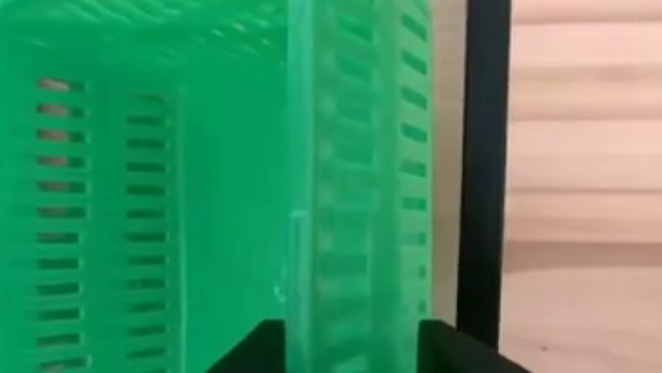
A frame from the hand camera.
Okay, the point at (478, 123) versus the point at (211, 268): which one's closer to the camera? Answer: point at (478, 123)
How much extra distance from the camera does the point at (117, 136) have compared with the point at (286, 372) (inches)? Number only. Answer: 3.7
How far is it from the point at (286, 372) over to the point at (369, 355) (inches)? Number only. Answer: 0.9
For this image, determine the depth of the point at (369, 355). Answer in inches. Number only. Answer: 4.3
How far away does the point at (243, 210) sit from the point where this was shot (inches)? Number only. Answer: 7.7
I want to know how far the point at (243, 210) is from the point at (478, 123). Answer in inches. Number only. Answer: 3.0
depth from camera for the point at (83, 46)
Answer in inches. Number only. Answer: 6.8
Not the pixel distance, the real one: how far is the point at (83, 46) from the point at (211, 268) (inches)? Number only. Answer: 3.0
